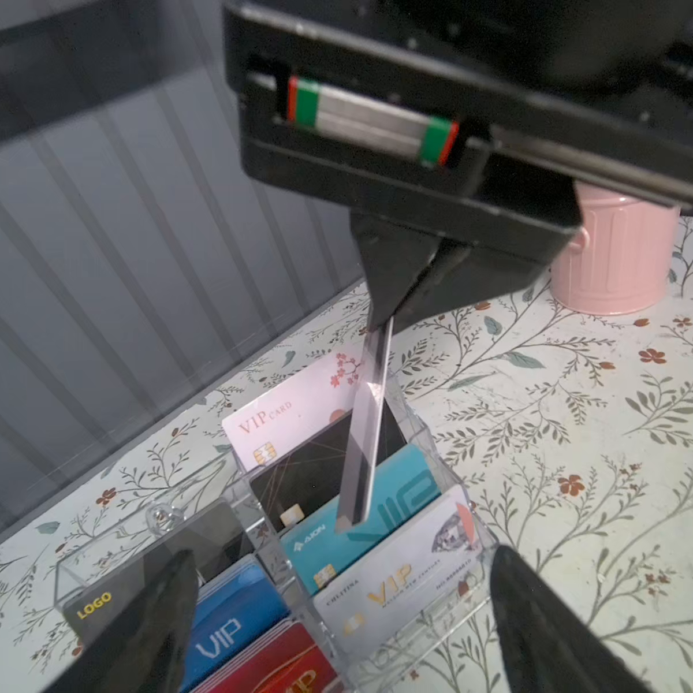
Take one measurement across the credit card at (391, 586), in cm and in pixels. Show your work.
Physical span ≈ 9.2 cm
Edges: (334, 632), (474, 521)
Span in pixels = √((474 − 334)² + (632 − 521)²) = 179 px
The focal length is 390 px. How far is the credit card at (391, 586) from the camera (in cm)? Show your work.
Depth = focal length × physical span ÷ span in pixels = 390 × 9.2 ÷ 179 = 20.0 cm
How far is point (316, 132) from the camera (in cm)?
6.9
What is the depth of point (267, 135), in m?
0.071
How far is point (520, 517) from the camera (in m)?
0.242
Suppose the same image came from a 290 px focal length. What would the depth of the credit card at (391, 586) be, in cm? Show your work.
Depth = focal length × physical span ÷ span in pixels = 290 × 9.2 ÷ 179 = 14.9 cm
